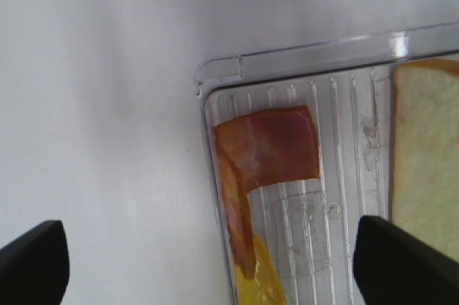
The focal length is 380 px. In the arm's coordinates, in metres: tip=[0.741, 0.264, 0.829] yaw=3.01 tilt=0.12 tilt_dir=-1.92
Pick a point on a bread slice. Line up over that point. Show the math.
Bread slice: at (425, 194)
Going straight down, the gripper lands at: (203, 160)
Offset right in the picture: about 0.110 m
Offset up in the picture: about -0.008 m
Picture right, in the arm's axes = (cos(yaw), sin(yaw)) = (cos(3.01), sin(3.01)) = (-0.991, 0.131)
Picture up, in the arm's axes = (-sin(yaw), cos(yaw)) = (-0.131, -0.991)
Move = offset right * picture right + offset up * picture up = 0.110 * (-0.991, 0.131) + (-0.008) * (-0.131, -0.991) = (-0.108, 0.022) m
New position = tip + move = (0.741, 0.264) + (-0.108, 0.022) = (0.633, 0.286) m
Distance to move = sqrt((-0.108)^2 + 0.022^2) = 0.110 m
Lined up before the move (within 0.02 m)? 0.110 >= 0.02, so no
